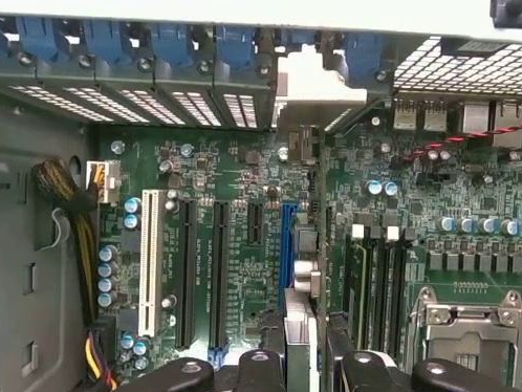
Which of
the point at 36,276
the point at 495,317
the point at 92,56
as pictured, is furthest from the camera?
the point at 495,317

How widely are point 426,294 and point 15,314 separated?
8.72 inches

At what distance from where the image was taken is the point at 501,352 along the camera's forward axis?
0.25 m

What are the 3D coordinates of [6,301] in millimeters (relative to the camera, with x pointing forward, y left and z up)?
(179, 109, -45)

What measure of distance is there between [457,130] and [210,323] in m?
0.18

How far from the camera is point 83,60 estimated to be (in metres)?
0.14

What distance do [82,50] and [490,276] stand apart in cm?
25.0

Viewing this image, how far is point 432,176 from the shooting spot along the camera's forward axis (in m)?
0.24

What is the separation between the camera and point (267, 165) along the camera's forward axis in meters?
0.25

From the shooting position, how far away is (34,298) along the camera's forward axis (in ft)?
0.66

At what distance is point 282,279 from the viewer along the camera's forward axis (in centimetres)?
24.6

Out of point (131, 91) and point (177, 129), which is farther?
point (177, 129)

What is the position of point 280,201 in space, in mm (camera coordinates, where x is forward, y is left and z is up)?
(251, -12, -3)

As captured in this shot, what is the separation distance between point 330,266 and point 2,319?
0.556 feet

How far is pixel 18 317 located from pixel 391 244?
0.19 meters

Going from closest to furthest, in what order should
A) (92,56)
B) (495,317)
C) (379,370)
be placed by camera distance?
(379,370) < (92,56) < (495,317)

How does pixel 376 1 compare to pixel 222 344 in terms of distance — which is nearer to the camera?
pixel 376 1

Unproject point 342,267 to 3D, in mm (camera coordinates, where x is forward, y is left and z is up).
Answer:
(251, -50, -44)

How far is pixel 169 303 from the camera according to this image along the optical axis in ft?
0.80

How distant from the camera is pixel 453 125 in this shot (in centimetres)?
23.6

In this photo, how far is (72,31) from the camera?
0.14m

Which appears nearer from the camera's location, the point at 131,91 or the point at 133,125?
the point at 131,91

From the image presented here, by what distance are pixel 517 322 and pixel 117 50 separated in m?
0.26
